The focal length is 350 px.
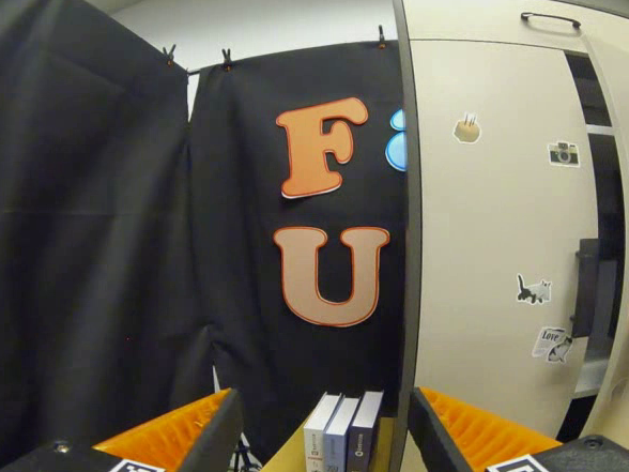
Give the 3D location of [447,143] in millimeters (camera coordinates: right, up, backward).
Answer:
(173, 135, -407)

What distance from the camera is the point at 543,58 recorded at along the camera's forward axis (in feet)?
1.202

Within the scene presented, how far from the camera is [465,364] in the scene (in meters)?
0.400

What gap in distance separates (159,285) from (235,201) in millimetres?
369

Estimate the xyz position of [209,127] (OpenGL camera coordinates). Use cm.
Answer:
(-34.6, 39.6, -102.7)

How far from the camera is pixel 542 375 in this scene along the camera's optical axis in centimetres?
36.6

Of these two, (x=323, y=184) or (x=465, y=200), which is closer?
(x=465, y=200)

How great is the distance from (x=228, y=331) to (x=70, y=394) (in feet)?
1.890

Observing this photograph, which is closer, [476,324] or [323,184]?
[476,324]

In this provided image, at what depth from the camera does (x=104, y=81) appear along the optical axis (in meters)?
0.633

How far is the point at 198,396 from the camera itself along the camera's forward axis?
0.916 m

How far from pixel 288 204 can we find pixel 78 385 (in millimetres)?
772

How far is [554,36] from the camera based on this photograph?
1.177ft

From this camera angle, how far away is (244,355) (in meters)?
1.028

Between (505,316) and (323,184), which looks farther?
(323,184)

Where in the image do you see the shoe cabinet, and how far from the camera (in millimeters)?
[490,6], 388 millimeters

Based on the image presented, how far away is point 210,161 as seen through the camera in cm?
102.0

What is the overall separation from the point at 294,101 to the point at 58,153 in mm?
703
